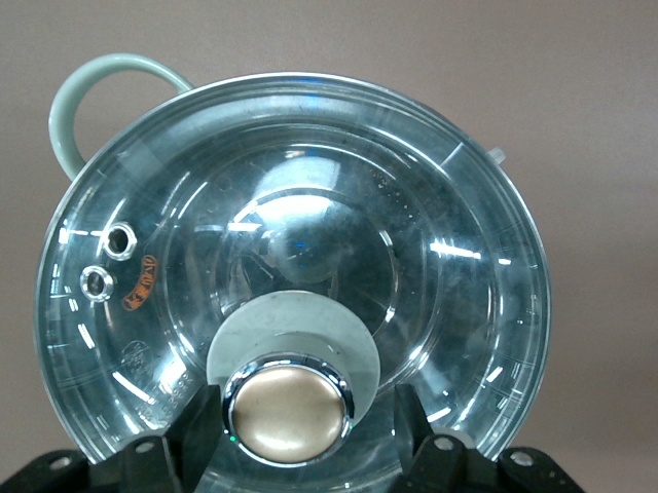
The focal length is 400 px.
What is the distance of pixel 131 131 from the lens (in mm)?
173

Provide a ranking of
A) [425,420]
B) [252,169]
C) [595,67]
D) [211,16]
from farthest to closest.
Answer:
[595,67]
[211,16]
[252,169]
[425,420]

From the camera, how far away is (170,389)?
0.704 ft

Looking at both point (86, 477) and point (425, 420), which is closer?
point (86, 477)

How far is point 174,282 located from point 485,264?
0.163 metres

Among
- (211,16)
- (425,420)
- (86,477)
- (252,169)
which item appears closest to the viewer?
(86,477)

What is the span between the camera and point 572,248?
0.329 m

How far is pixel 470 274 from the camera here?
8.31 inches

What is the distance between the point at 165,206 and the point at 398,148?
0.117m

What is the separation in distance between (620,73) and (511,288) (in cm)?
22.6

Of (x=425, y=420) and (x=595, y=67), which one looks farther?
(x=595, y=67)

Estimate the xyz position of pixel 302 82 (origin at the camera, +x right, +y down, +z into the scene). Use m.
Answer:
(-0.013, -0.072, 0.169)

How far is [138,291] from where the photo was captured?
188mm

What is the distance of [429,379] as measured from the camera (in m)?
0.219

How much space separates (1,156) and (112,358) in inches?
8.11

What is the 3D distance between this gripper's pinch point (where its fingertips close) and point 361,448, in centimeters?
6.7

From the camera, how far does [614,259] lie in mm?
333

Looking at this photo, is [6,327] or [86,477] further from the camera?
[6,327]

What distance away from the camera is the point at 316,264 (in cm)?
21.9

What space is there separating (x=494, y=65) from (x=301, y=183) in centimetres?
19.4

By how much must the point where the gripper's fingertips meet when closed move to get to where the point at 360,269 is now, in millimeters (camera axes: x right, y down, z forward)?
(26, -52, 59)

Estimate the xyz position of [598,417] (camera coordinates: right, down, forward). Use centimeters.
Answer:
(24.6, 15.4, 36.4)

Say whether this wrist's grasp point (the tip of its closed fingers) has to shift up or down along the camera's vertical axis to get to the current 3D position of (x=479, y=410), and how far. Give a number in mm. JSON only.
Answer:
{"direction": "down", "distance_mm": 22}

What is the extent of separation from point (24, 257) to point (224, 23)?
23.6cm

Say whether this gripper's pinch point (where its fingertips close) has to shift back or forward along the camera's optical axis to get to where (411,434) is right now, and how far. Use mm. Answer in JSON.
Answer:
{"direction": "back", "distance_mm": 43}

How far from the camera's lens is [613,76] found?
302mm

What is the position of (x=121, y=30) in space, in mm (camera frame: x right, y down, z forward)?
(-149, -157, 280)
